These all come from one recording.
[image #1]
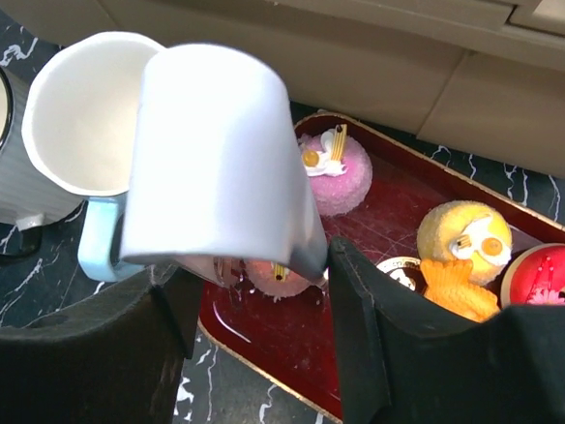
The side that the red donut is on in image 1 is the right.
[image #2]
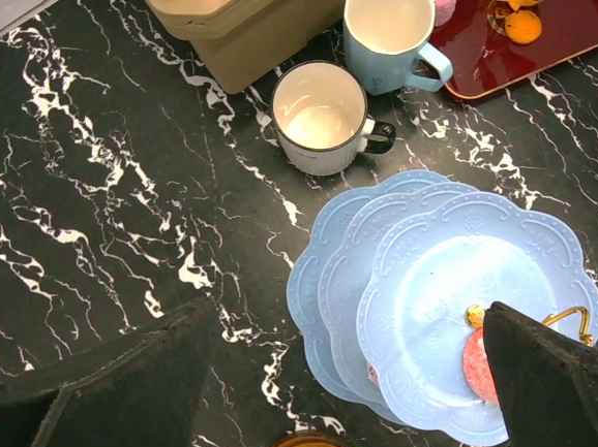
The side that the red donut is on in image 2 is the right.
